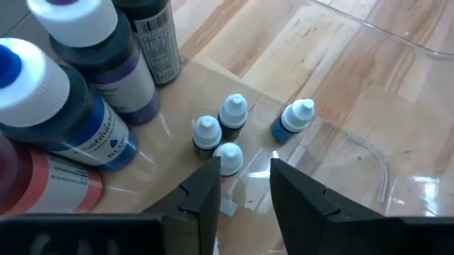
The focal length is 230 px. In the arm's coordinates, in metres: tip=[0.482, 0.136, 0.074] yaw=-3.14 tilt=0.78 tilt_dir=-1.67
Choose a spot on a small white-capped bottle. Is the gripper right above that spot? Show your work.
Small white-capped bottle: pixel (229, 151)
Spot straight below the gripper: (234, 190)
Gap right in the picture ~ -0.008 m
Gap up in the picture ~ 0.014 m
Picture right, in the arm's axes = (cos(yaw), sin(yaw)) = (cos(-3.14), sin(-3.14)) = (-1.000, -0.002)
Picture up, in the arm's axes = (-sin(yaw), cos(yaw)) = (0.002, -1.000)
Move = gap right * picture right + gap up * picture up = -0.008 * (-1.000, -0.002) + 0.014 * (0.002, -1.000) = (0.008, -0.014) m
New position = tip + move = (0.482, 0.136) + (0.008, -0.014) = (0.490, 0.122) m
Length of the move = sqrt(0.008**2 + (-0.014)**2) = 0.016 m
Lined up (within 0.02 m)? 0.016 < 0.02, so yes
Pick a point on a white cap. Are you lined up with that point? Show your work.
White cap: pixel (79, 21)
Spot straight below the gripper: (234, 190)
Gap right in the picture ~ -0.071 m
Gap up in the picture ~ 0.044 m
Picture right, in the arm's axes = (cos(yaw), sin(yaw)) = (cos(-3.14), sin(-3.14)) = (-1.000, -0.002)
Picture up, in the arm's axes = (-sin(yaw), cos(yaw)) = (0.002, -1.000)
Move = gap right * picture right + gap up * picture up = -0.071 * (-1.000, -0.002) + 0.044 * (0.002, -1.000) = (0.071, -0.044) m
New position = tip + move = (0.482, 0.136) + (0.071, -0.044) = (0.553, 0.092) m
Length of the move = sqrt(0.071**2 + (-0.044)**2) = 0.084 m
Lined up (within 0.02 m)? 0.084 >= 0.02, so no
